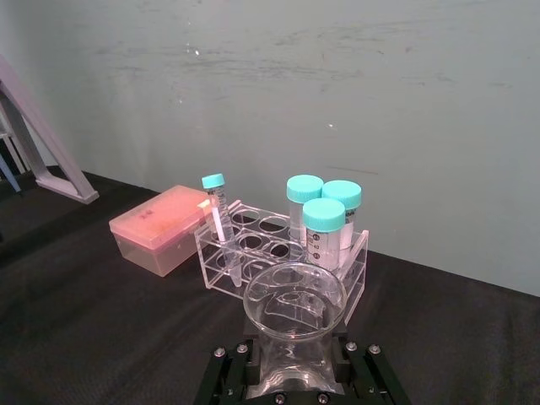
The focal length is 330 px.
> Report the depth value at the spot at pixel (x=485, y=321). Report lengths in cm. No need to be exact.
about 30 centimeters
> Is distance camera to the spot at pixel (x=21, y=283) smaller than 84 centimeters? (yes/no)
yes
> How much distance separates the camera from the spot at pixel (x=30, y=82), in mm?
about 1191 millimeters
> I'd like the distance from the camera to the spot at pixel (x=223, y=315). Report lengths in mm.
about 335 millimeters
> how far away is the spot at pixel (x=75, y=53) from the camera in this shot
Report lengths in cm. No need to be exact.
about 98 centimeters
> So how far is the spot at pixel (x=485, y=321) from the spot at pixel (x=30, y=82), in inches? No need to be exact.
about 59 inches
